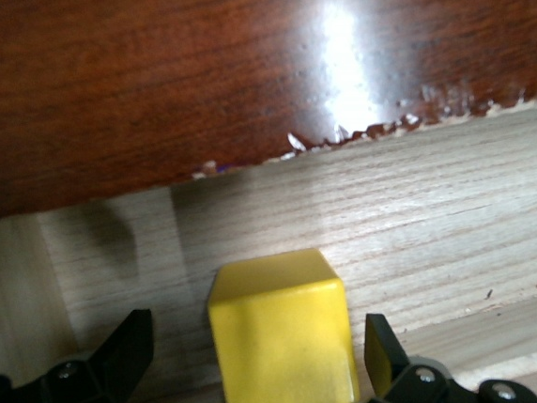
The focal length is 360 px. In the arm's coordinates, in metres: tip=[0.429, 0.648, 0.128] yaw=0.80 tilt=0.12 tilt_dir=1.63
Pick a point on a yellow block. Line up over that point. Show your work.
Yellow block: pixel (278, 312)
Spot straight below the gripper: (261, 321)
Error right in the picture ≈ 0.005 m
Error up in the picture ≈ 0.016 m
Picture right, in the arm's axes = (cos(yaw), sin(yaw)) = (cos(0.80), sin(0.80)) = (0.697, 0.717)
Picture up, in the arm's axes = (-sin(yaw), cos(yaw)) = (-0.717, 0.697)
Move = error right × picture right + error up × picture up = 0.005 × (0.697, 0.717) + 0.016 × (-0.717, 0.697) = (-0.008, 0.015) m
Target = tip + move = (0.429, 0.648) + (-0.008, 0.015) = (0.421, 0.663) m
Length of the move = √((-0.008)² + 0.015²) = 0.017 m
Lined up to begin with (within 0.02 m)? 0.017 < 0.02, so yes
